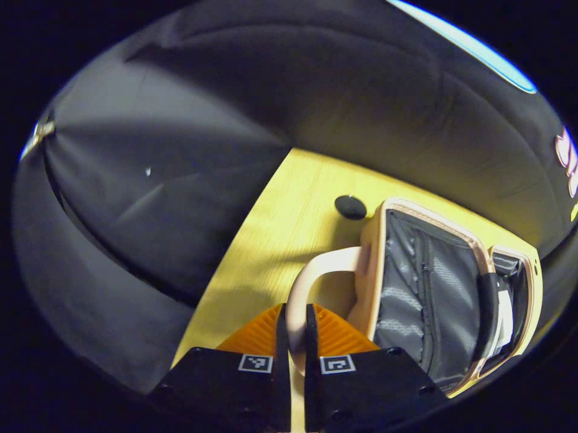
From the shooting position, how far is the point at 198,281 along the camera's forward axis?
279 mm

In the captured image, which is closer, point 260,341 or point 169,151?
point 260,341

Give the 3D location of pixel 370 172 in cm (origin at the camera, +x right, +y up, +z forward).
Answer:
(15.6, 9.7, 34.6)

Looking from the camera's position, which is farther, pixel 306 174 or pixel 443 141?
pixel 306 174

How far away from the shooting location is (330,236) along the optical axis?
264 mm

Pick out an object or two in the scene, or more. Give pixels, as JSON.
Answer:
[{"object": "suitcase", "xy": [426, 288]}]

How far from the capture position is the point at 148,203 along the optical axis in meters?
0.336

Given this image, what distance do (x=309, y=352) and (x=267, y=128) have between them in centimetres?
34.6

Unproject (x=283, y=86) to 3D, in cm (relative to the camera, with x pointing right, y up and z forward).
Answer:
(-1.1, 19.9, 20.6)

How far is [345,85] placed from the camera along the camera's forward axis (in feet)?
0.598

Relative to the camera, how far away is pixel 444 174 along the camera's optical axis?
26.7cm

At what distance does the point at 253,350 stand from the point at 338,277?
0.543ft

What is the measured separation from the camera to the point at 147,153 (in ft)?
0.875

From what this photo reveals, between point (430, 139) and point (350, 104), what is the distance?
13.4 centimetres

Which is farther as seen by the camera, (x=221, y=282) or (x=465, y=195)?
(x=465, y=195)

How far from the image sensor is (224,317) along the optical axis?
189 millimetres

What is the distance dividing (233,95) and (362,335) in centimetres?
34.7

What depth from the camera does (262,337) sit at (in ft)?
0.284
